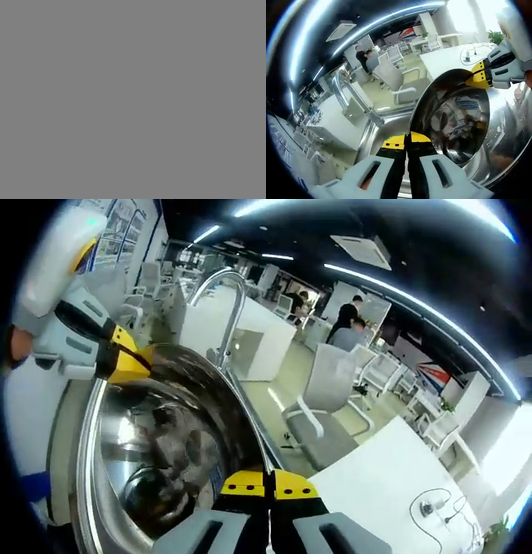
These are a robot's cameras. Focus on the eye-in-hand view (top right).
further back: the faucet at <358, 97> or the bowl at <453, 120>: The faucet
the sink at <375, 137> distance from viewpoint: 373mm
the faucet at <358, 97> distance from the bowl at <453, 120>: 331mm
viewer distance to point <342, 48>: 3327mm
